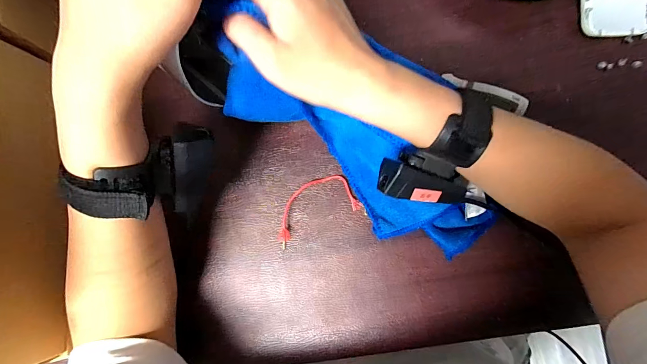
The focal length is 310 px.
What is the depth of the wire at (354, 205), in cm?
33.0
